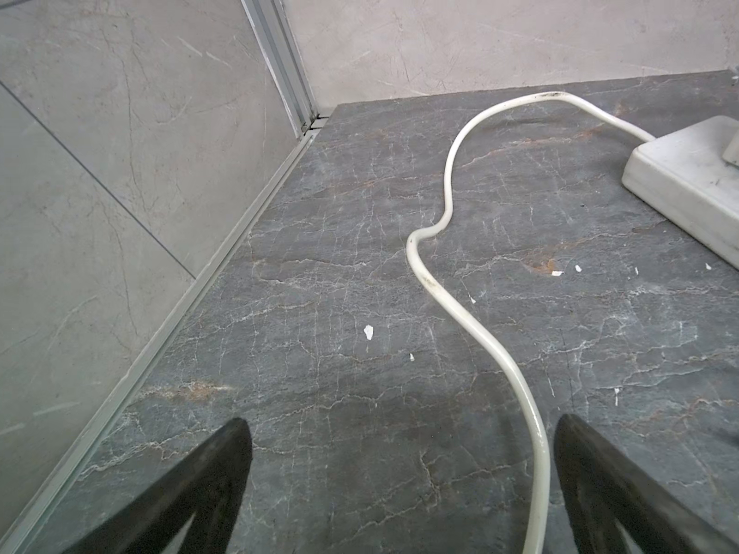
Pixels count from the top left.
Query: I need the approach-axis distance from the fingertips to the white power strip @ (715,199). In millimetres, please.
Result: 120 mm
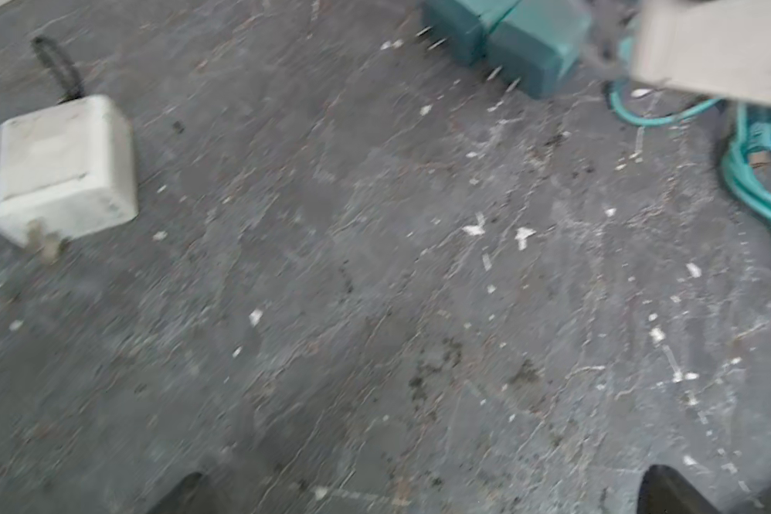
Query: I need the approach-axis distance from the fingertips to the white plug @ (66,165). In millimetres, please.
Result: 172 mm
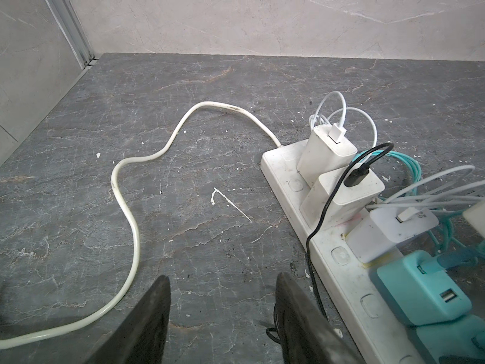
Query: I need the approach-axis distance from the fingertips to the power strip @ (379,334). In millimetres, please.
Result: 30 mm
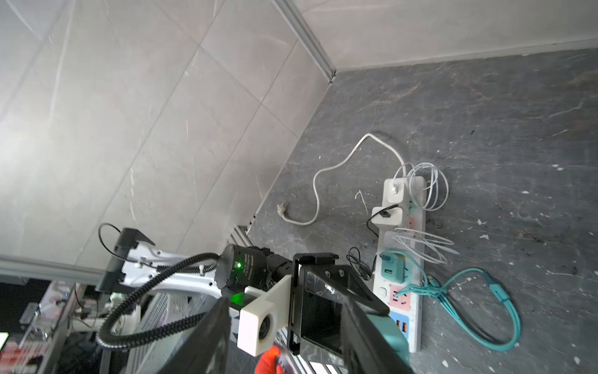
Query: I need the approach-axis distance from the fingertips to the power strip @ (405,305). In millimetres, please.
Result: 176 mm
